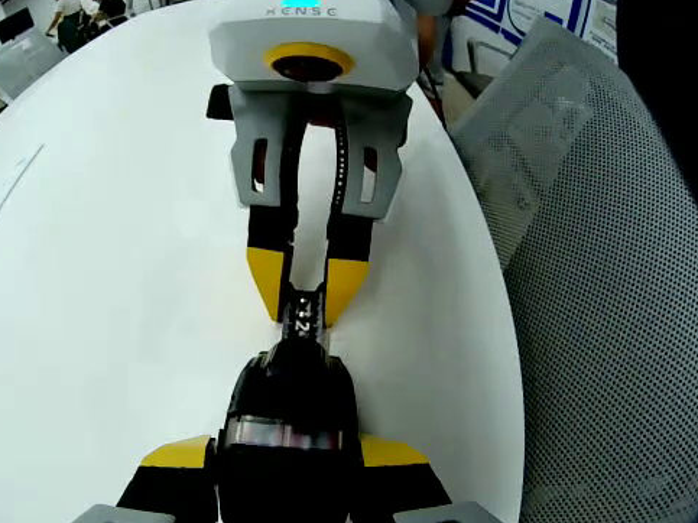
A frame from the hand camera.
I need to know which of the surface at <87, 311> and the case at <288, 416> is farther from the camera.
The surface at <87, 311>.
I need to know if the surface at <275, 93> is closer than 9 cm to the camera.
No.
Give the depth of the surface at <522, 341> relative to the camera.
Approx. 20.6 cm.
